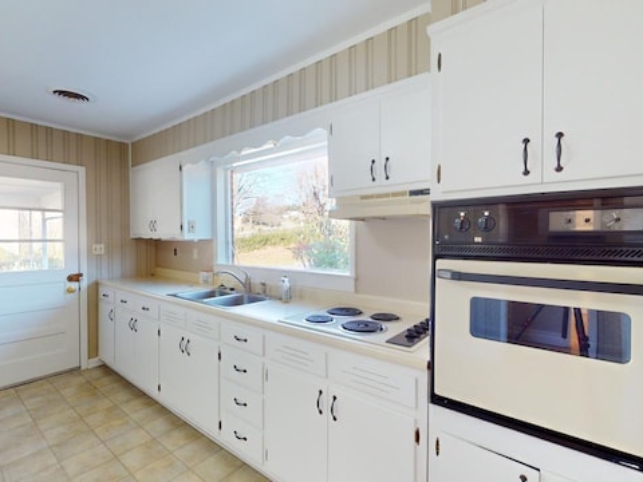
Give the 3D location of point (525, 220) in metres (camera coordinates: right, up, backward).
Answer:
(0.65, 0.07, -1.10)

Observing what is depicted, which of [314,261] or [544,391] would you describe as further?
[314,261]

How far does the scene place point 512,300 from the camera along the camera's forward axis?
1.11 meters

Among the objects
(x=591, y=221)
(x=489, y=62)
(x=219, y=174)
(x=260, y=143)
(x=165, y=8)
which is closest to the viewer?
(x=591, y=221)

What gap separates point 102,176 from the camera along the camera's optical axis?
12.2 ft

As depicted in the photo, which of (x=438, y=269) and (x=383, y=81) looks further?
(x=383, y=81)

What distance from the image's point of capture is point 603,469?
959 mm

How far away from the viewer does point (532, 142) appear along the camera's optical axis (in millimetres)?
1083

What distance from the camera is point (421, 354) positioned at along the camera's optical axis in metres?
1.35

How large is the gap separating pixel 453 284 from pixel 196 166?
8.67 feet

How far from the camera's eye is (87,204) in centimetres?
358

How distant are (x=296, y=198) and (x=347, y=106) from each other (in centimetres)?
96

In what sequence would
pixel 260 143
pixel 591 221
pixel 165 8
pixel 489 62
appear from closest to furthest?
pixel 591 221
pixel 489 62
pixel 165 8
pixel 260 143

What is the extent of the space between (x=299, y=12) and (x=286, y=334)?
1.61 metres

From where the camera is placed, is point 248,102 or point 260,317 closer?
point 260,317

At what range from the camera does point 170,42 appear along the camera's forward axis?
6.40ft

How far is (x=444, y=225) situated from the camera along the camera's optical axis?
1273 mm

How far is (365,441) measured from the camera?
4.79 ft

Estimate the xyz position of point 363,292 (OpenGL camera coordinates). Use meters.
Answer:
(0.26, -0.32, -2.14)

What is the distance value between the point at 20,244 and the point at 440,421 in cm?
375

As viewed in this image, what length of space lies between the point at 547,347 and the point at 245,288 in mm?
2226

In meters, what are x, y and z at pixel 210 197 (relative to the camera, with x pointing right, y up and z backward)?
(-1.03, 0.41, -3.26)

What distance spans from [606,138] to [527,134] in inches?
7.9
